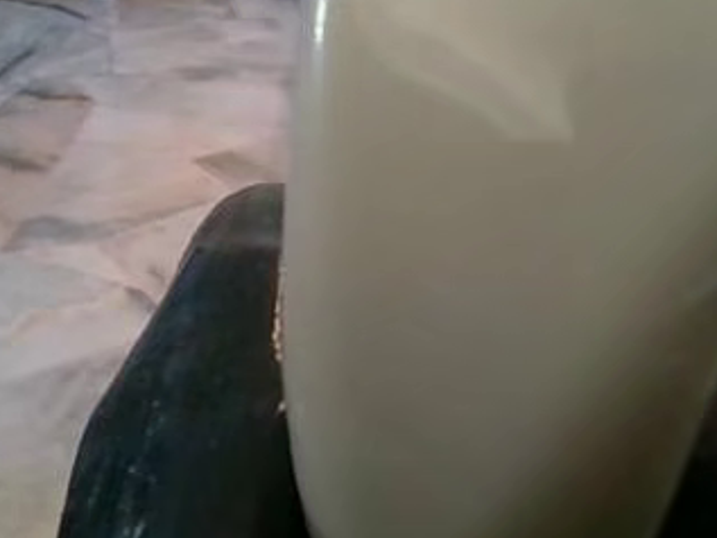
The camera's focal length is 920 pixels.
* **lens-to-dustpan handle seen at (x=577, y=148) distance:** 2.3 inches
* **the point at (x=510, y=340) distance from lens:** 2.5 inches
* **lens-to-point at (x=439, y=114) distance:** 2.3 inches
* **the point at (x=453, y=139) distance from lens:** 2.3 inches
* **the point at (x=471, y=317) distance to camera:** 2.5 inches
* **camera-to-point at (x=715, y=222) distance:** 2.3 inches
* **measured depth of the point at (x=453, y=184):** 2.4 inches
